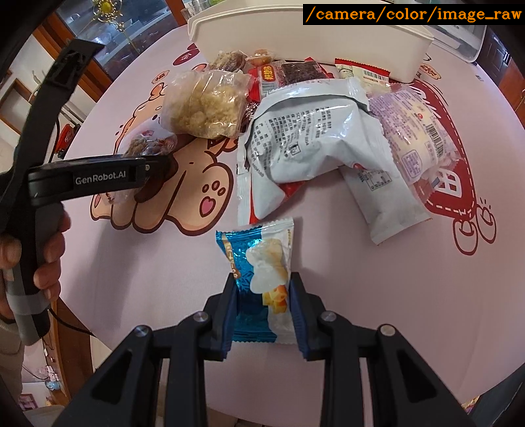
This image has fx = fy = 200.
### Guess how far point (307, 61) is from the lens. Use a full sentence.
Relative to the camera, point (307, 61) sits at a depth of 0.16 metres.

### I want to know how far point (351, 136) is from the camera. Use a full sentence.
The z-distance from the camera to point (351, 136) is 0.08 metres.

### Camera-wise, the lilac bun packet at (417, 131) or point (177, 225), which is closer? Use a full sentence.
Of the lilac bun packet at (417, 131) and point (177, 225), the shallower in depth is the lilac bun packet at (417, 131).

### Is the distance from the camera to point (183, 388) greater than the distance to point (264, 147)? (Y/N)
N

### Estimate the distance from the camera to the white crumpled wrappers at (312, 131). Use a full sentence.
The estimated depth of the white crumpled wrappers at (312, 131) from the camera is 0.09 metres.

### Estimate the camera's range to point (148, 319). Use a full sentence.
The distance between the lens and point (148, 319) is 0.14 metres.

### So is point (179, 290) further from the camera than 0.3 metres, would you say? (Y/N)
N

